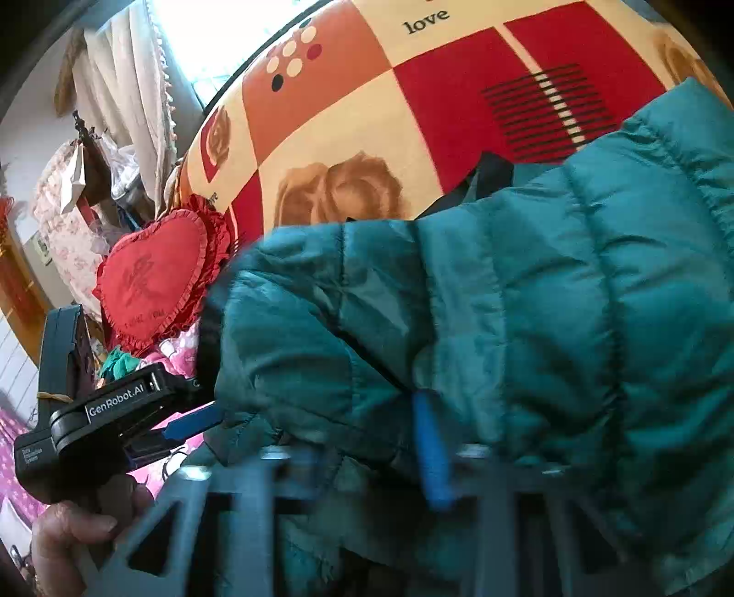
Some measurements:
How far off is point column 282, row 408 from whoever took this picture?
Close to 107 millimetres.
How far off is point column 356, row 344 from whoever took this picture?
Close to 125 millimetres.
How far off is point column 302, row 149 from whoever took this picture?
Close to 311 millimetres.
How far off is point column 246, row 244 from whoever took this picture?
Close to 437 millimetres.
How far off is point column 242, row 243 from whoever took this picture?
Close to 452 millimetres.
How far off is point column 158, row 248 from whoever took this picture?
Close to 490 millimetres.
